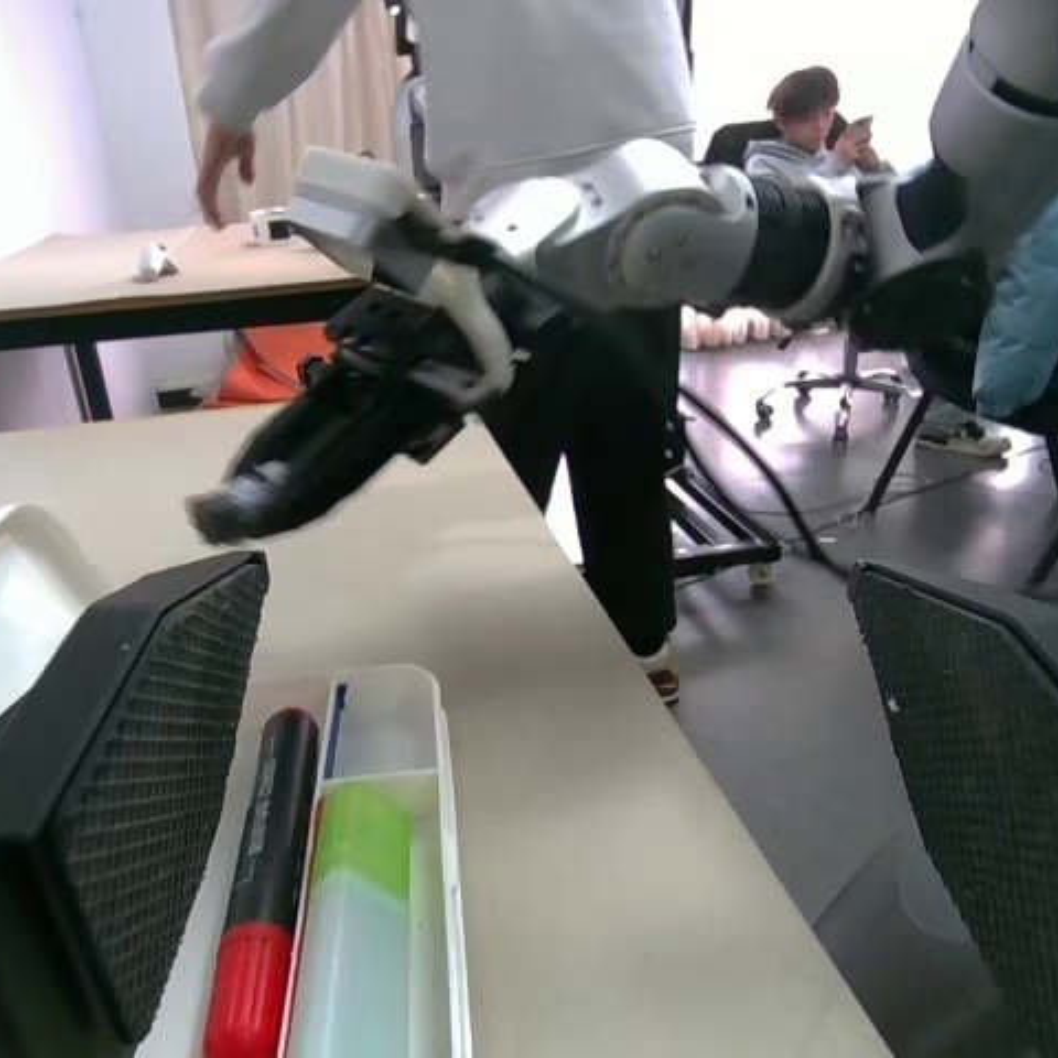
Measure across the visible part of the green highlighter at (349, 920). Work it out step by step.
True size ≈ 2.5 cm
Opposite edges: (306, 920), (408, 921)
Size in pixels = √((408 − 306)² + (921 − 920)²) = 102 px
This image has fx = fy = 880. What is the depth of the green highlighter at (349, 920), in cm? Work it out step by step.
Distance from the camera = focal length × true size / size in pixels = 880 × 2.5 / 102 = 21.6 cm
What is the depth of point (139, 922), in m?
0.068
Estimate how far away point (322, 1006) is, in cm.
19.8
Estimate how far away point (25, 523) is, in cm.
27.9
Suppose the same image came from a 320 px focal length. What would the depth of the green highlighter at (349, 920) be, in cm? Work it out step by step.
Distance from the camera = focal length × true size / size in pixels = 320 × 2.5 / 102 = 7.8 cm
